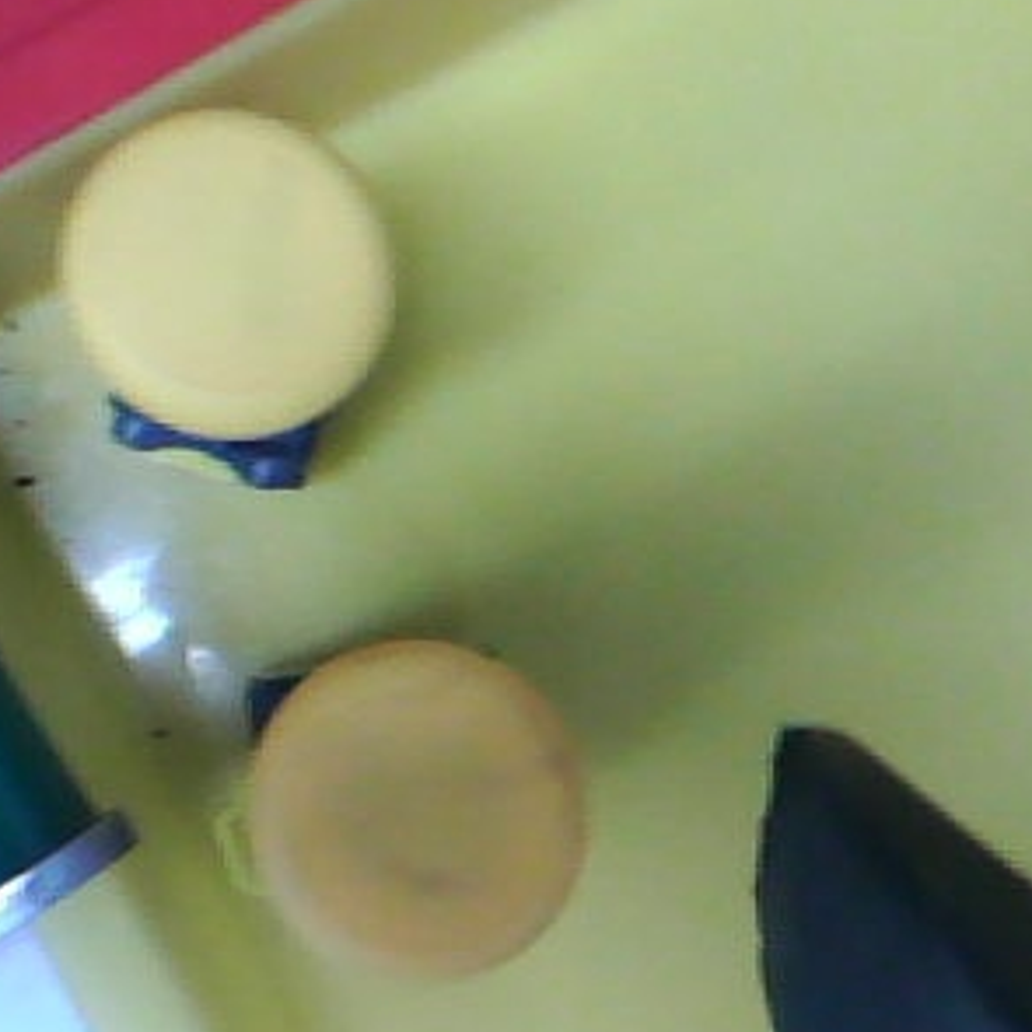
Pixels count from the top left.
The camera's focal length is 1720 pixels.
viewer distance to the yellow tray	28.0 centimetres
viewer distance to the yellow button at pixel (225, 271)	19.7 centimetres
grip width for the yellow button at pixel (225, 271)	3.7 centimetres
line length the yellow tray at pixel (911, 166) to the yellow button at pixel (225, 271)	13.7 centimetres
